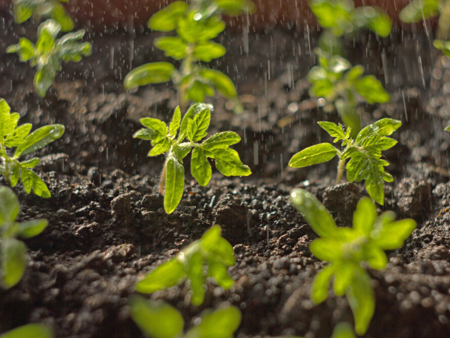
**Question:** What is the depth value of the rosette of leaves at (184,147)?
(A) 0.511 metres
(B) 0.256 metres
(C) 1.020 metres
(D) 2.037 metres
**Answer:** B

**Question:** Please report the distance between the lens and pixel (258,217).
(A) 0.278 metres
(B) 0.151 metres
**Answer:** A

**Question:** Say the depth of pixel (222,249).
(A) 0.436 metres
(B) 0.213 metres
(C) 0.305 metres
(D) 0.149 metres
**Answer:** B

**Question:** Can you tell me which is farther away, pixel (46,109) or pixel (334,195)?
(A) pixel (334,195)
(B) pixel (46,109)
**Answer:** B

**Question:** How long would a straight line from pixel (334,195) to the rosette of leaves at (184,147) be?
(A) 0.046 metres
(B) 0.089 metres
(C) 0.023 metres
**Answer:** B

